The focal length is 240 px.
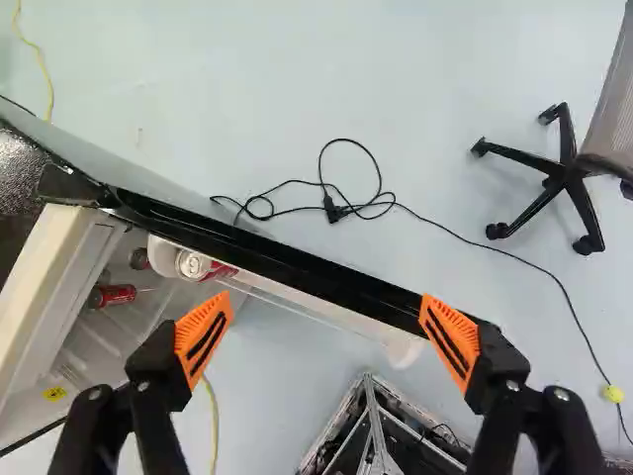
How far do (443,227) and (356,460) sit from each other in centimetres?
90.1

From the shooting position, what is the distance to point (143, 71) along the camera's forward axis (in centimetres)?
121.2

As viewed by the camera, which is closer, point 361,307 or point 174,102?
point 361,307

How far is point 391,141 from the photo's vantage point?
3.548 feet

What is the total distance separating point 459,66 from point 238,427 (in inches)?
75.01

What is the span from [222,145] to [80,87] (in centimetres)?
92.9

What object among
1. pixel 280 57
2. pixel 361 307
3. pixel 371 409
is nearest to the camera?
pixel 361 307

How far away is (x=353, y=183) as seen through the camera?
107.9cm

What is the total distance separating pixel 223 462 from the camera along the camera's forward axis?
39.56 inches

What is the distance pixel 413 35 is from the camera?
1119 mm

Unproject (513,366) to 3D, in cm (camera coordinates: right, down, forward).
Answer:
(9.0, 5.8, 11.2)

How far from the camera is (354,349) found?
102.1 centimetres

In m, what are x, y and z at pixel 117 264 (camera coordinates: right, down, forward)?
(-0.582, 0.051, 0.652)

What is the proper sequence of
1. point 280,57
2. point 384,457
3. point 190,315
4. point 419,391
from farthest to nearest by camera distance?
point 280,57 → point 419,391 → point 384,457 → point 190,315

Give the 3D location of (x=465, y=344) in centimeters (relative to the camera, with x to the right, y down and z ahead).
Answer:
(7.4, 5.2, 12.5)

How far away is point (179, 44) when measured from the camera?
121.0 centimetres

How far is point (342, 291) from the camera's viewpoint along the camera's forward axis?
0.26m

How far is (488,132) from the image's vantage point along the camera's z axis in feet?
3.46

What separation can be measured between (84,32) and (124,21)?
25.5 cm

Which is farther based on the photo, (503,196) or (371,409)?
(503,196)

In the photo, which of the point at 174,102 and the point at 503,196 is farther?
the point at 174,102

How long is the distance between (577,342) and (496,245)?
1.704 ft

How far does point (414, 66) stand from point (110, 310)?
1530 mm
